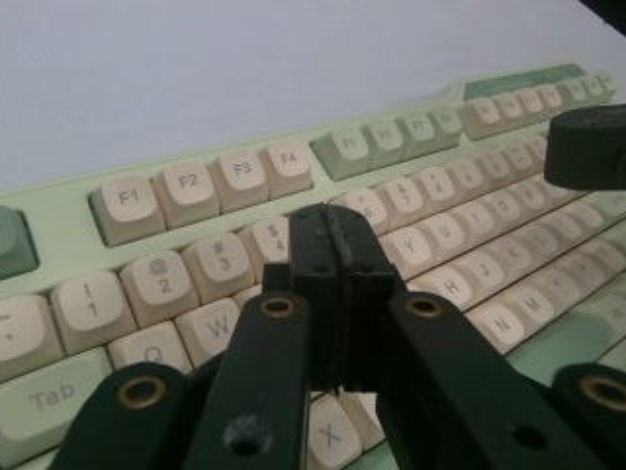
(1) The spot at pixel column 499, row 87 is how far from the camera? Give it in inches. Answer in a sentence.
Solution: Along the camera's viewing axis, the spot at pixel column 499, row 87 is 9.5 inches out.
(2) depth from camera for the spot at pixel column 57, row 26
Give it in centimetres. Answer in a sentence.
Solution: In this image, the depth of the spot at pixel column 57, row 26 is roughly 20.6 centimetres.
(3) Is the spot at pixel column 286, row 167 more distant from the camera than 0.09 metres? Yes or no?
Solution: yes
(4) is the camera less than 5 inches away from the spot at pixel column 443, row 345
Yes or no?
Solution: yes
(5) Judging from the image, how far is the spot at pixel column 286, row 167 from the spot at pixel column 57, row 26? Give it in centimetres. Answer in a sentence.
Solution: The direct distance between the spot at pixel column 286, row 167 and the spot at pixel column 57, row 26 works out to 15.8 centimetres.
